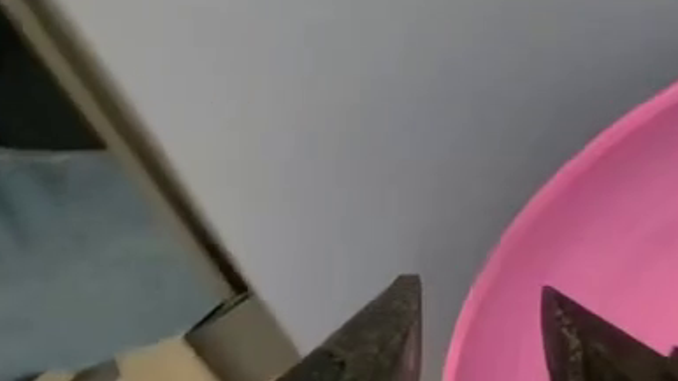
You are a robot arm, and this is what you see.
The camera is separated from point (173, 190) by 0.18 metres.
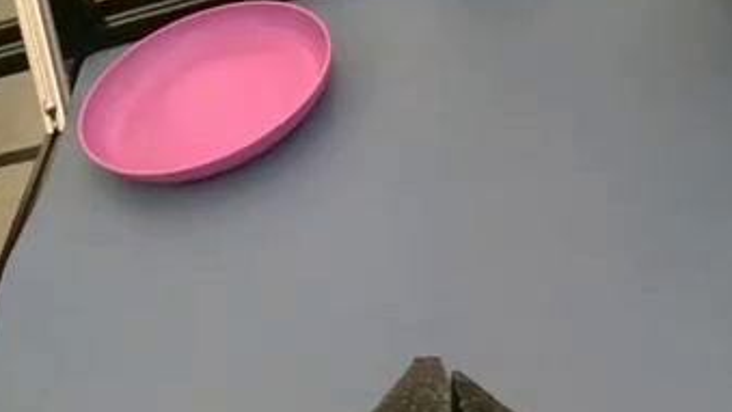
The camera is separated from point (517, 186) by 0.40 metres.
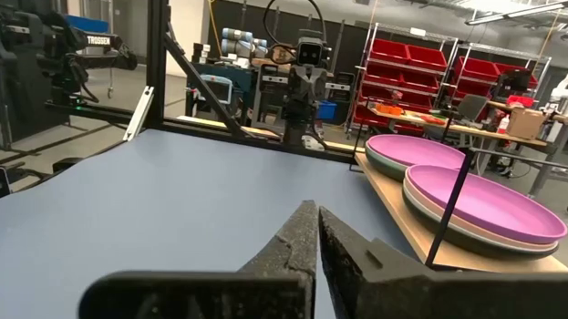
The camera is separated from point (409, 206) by 0.40 metres.
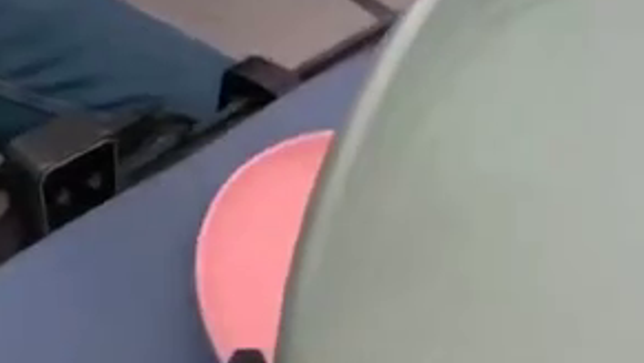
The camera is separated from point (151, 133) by 0.36 metres.
